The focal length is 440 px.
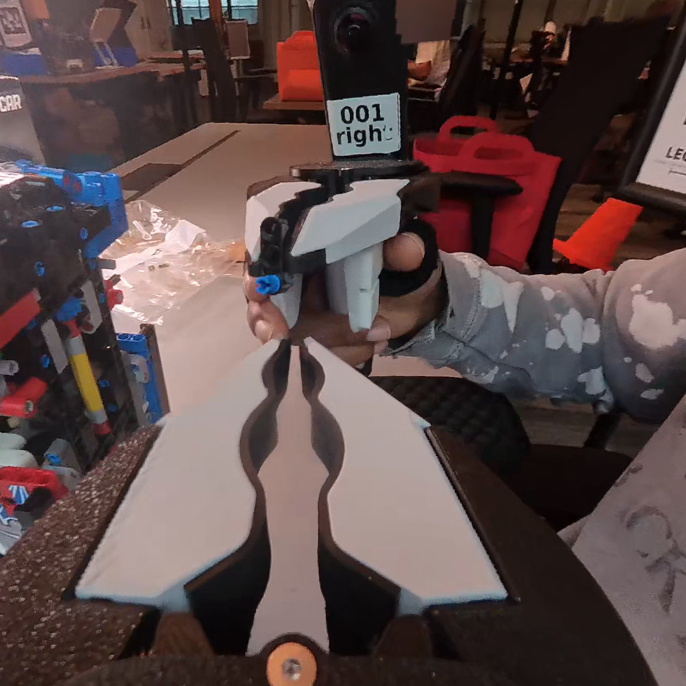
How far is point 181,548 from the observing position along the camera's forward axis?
64 mm

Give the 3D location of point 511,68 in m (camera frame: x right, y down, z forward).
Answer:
(1.685, -2.768, 5.063)

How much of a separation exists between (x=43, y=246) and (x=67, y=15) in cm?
562.1

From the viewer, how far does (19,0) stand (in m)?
3.229

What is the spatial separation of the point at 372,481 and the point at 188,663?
1.71 inches

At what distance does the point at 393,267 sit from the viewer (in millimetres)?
208

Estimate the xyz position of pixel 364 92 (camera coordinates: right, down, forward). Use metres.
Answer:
(0.009, -0.129, 0.250)

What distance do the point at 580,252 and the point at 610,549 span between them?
249.5cm

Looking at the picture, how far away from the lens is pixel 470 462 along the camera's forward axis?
88mm

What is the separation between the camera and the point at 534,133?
1.393 m

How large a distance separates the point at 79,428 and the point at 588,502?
474 mm

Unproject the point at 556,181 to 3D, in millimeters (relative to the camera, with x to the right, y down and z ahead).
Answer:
(515, -382, 1188)

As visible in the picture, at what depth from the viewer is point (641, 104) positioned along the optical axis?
3.678m

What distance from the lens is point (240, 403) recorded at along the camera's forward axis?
0.329ft

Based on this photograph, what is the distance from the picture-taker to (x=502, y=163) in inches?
44.38

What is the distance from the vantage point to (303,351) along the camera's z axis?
12.7cm
